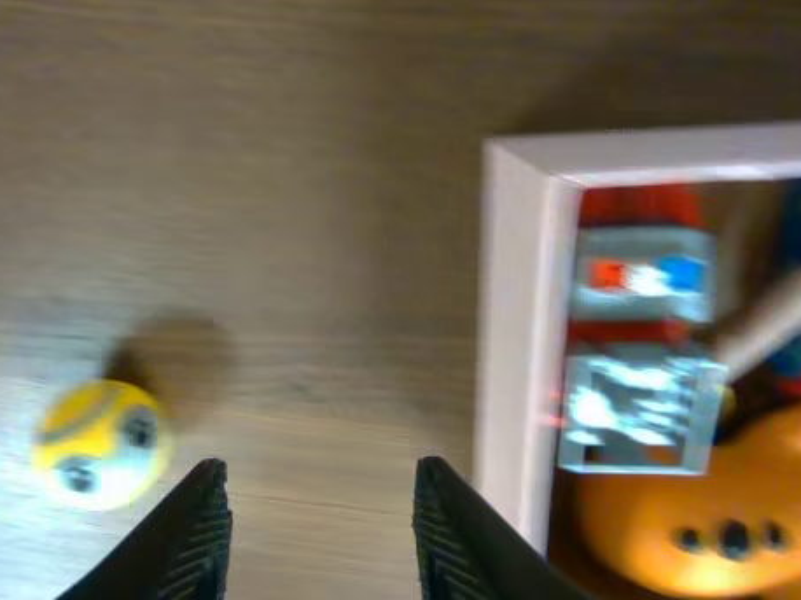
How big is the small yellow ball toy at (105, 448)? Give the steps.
True span ≈ 5.6 cm
Opposite edges: (58, 401), (146, 489)
Apparent span = √((146 - 58)² + (489 - 401)²) = 124 px
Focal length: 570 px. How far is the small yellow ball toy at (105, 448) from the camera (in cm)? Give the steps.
Depth = focal length · true span / apparent span = 570 · 5.6 / 124 = 25.7 cm
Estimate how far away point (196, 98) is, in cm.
24.0
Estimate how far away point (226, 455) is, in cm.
29.8
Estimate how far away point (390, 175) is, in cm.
24.0
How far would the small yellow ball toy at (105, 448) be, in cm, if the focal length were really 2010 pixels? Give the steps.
Depth = focal length · true span / apparent span = 2010 · 5.6 / 124 = 90.8 cm
